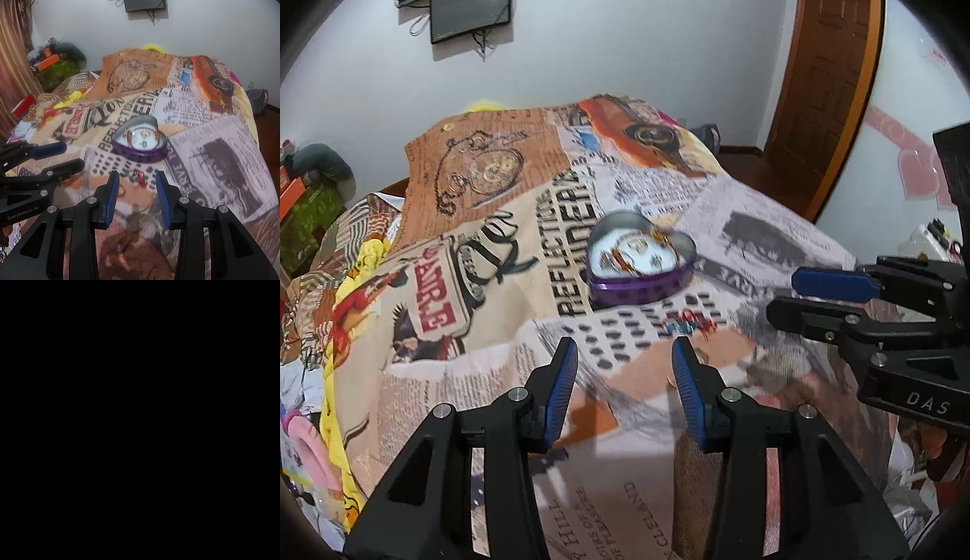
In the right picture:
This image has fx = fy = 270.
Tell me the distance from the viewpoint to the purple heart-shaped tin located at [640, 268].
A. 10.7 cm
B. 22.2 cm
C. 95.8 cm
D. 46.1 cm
B

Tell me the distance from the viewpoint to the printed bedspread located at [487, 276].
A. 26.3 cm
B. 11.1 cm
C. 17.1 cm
A

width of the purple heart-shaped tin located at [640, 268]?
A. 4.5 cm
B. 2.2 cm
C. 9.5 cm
C

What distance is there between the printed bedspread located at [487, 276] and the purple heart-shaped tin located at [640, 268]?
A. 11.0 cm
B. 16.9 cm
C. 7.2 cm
B

